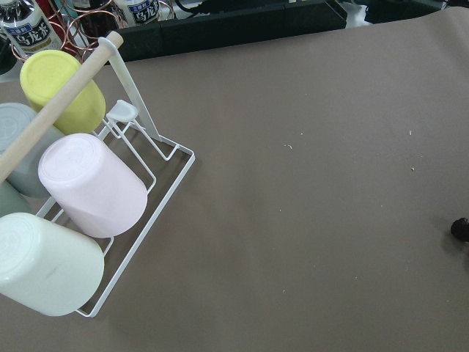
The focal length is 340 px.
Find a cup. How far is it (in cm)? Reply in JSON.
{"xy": [101, 194], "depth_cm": 28.5}
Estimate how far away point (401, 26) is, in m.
0.539
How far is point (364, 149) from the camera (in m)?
0.452
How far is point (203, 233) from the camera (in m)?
0.410
